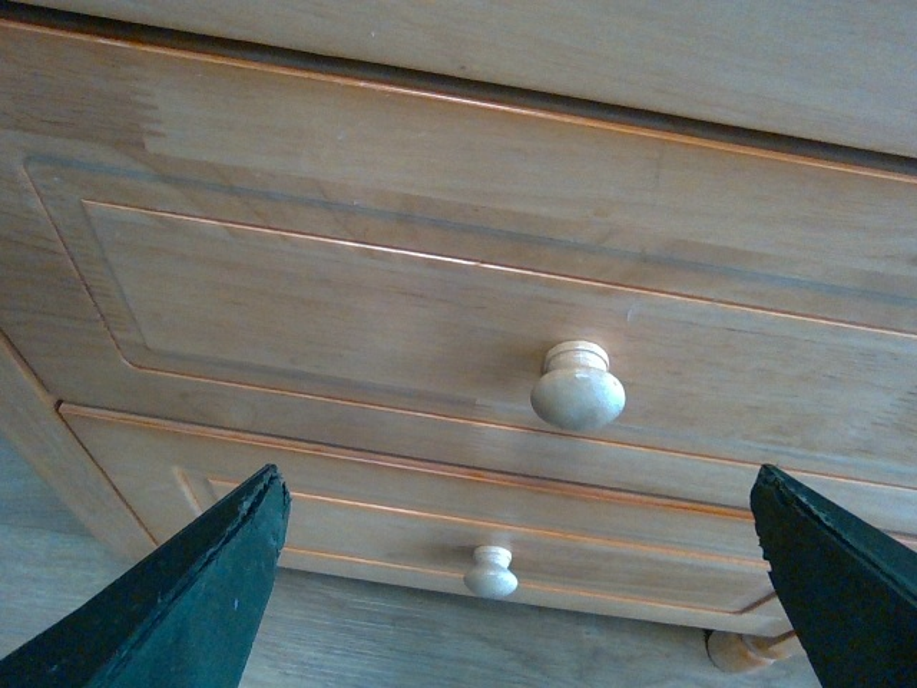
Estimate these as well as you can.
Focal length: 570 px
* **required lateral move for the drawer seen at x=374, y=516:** left
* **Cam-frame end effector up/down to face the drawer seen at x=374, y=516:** down
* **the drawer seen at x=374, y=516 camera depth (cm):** 25.9
